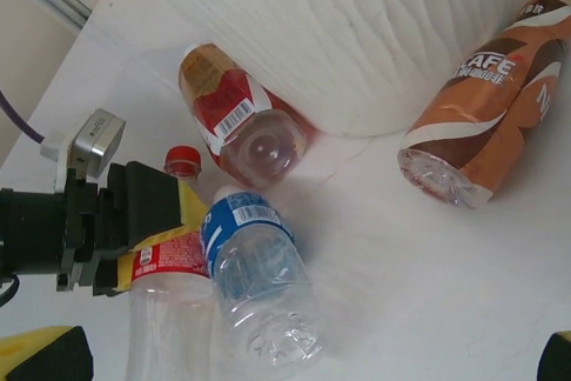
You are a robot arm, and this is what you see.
Suppose an object were set at the exact midpoint of the blue bottle at (253, 282) and the brown bottle at (486, 104). Would it show up right of the blue bottle at (253, 282) in the image? Answer: yes
After a 90-degree counterclockwise rotation of the image, is the blue bottle at (253, 282) positioned below or above the brown bottle at (486, 104)? Answer: below
If this picture were rotated 90 degrees counterclockwise, which of the brown bottle at (486, 104) or the blue bottle at (253, 282) would be further left? Answer: the brown bottle
